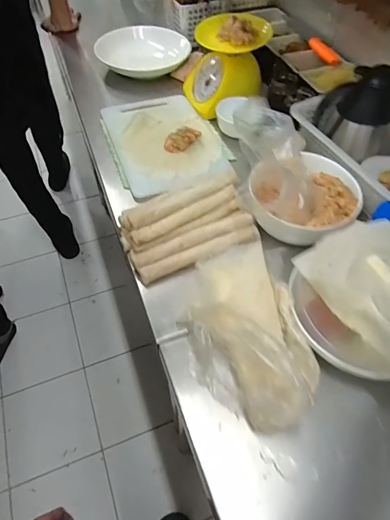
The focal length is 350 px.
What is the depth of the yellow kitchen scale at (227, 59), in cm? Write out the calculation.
Opposite edges: (238, 13), (213, 119)
True size: about 25.2 cm
Size in pixels = sqrt((238 - 213)^2 + (119 - 13)^2) = 109 px
Depth = focal length * true size / size in pixels = 350 * 25.2 / 109 = 80.9 cm
